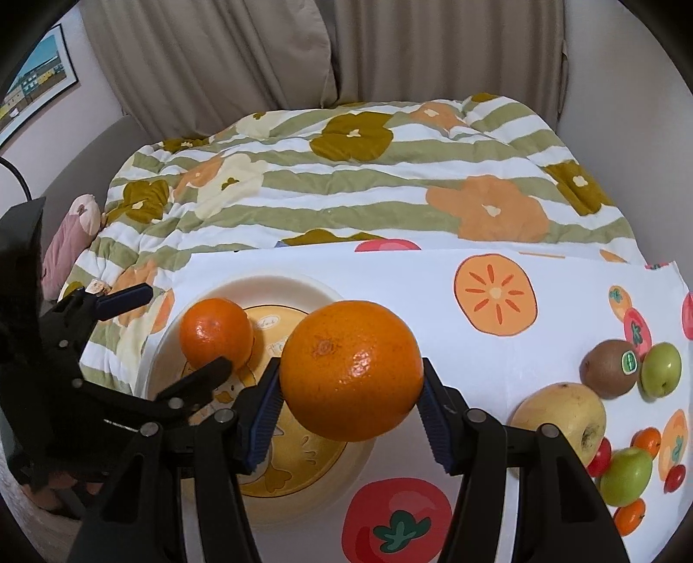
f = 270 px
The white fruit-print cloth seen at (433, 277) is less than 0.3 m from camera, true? Yes
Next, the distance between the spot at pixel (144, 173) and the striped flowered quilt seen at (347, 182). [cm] 88.4
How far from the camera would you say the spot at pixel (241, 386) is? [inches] 7.6
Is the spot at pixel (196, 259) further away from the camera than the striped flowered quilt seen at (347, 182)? No
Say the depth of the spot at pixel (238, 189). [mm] 653
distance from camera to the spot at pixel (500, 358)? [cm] 17.8
